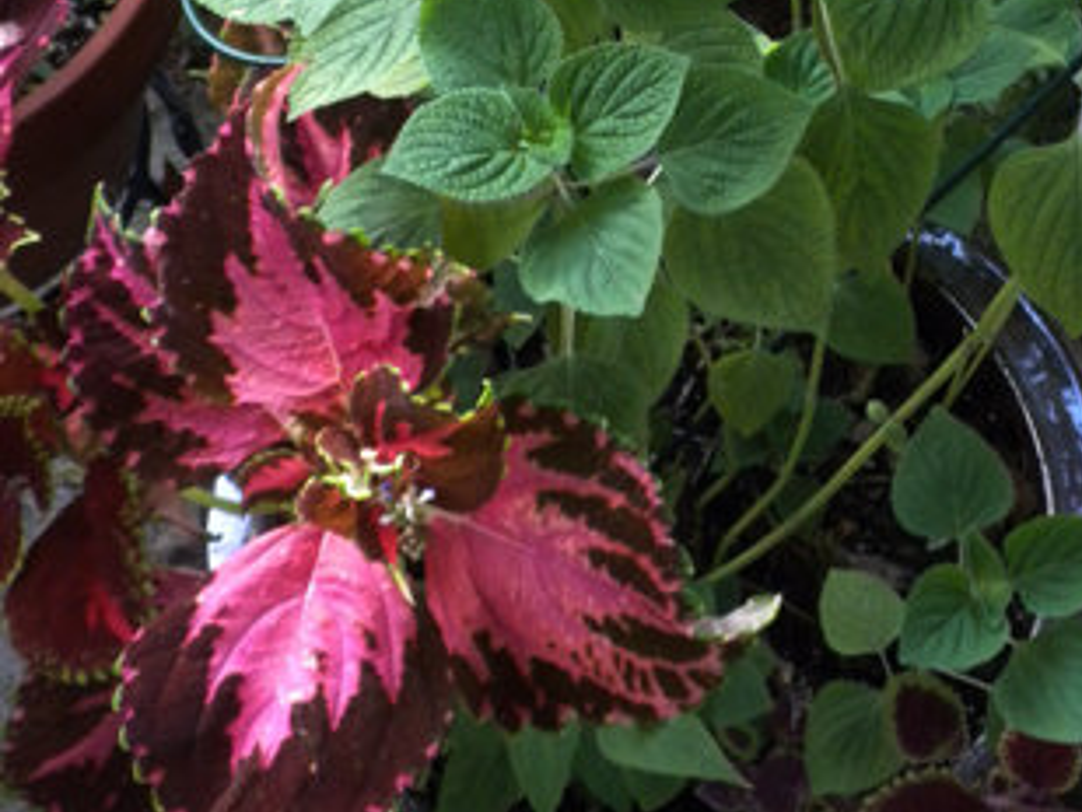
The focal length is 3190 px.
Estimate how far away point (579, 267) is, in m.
1.157
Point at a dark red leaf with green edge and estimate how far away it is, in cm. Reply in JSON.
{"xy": [285, 698], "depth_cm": 118.4}
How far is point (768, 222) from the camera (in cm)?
125.5
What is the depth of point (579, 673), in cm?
120.8
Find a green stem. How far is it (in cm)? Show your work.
Location: (877, 435)
Endpoints: (709, 582), (1017, 295)
Size in the image = sqrt((1017 - 709)^2 + (582 - 295)^2) = 421 px
Physical size: about 19.1 cm
Distance from the camera = focal length * physical size / size in the image = 3190 * 19.1 / 421 = 144.7 cm
